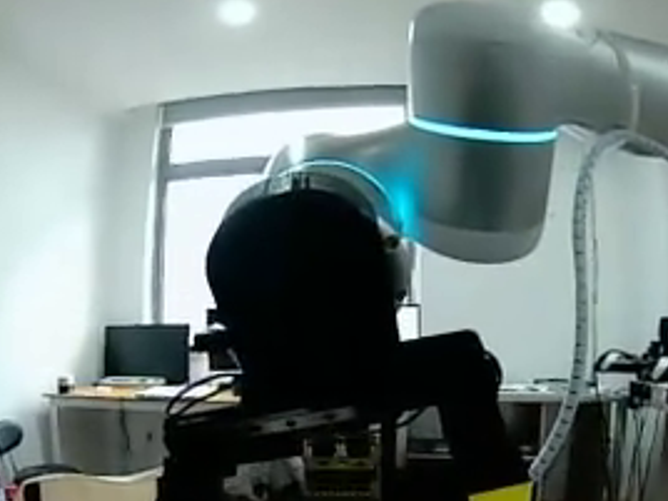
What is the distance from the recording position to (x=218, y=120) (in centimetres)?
345.0

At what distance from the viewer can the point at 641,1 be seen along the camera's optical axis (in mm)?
1975

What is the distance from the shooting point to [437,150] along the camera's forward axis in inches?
12.47

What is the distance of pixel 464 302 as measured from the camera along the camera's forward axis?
9.733 ft

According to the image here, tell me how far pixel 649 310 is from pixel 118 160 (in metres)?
3.544

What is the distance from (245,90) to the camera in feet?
10.835

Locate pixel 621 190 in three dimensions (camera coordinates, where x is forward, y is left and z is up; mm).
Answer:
(2872, -1730, 459)

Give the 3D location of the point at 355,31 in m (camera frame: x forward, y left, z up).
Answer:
(2.616, -0.106, 1.178)

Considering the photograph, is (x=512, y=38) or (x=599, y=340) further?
(x=599, y=340)

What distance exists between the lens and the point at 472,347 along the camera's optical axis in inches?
7.70

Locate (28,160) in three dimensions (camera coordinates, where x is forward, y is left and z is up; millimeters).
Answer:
(2525, 1645, 590)

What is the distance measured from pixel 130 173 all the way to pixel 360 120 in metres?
1.564

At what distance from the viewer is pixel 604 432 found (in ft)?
7.728

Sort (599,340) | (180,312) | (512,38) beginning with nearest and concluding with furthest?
(512,38)
(599,340)
(180,312)

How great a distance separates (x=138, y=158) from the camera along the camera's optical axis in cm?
343.6

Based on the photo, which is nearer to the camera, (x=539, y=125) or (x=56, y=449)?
(x=539, y=125)

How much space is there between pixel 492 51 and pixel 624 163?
3155 mm

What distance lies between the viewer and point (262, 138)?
3.389 meters

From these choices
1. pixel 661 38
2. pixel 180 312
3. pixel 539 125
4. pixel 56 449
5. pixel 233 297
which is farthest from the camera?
pixel 180 312

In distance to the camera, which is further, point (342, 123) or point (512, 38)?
point (342, 123)

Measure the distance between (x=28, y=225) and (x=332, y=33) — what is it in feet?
6.194

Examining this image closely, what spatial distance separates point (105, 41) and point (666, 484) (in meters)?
3.524

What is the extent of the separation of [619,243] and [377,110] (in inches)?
65.71
